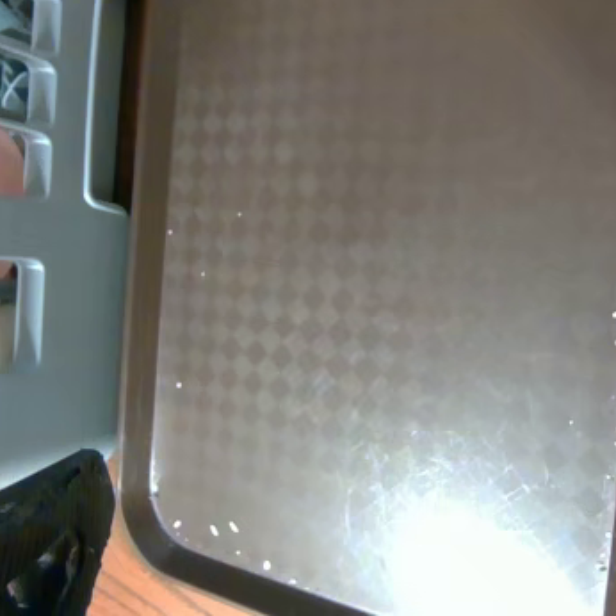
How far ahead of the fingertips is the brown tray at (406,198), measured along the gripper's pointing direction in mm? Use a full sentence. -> Ignoring sideways offset, the brown tray at (406,198) is ahead of the fingertips along the approach axis by 215mm.
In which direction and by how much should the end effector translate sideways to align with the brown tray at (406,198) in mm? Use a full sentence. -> The off-center distance of the brown tray at (406,198) from the gripper centerline is 8mm right.
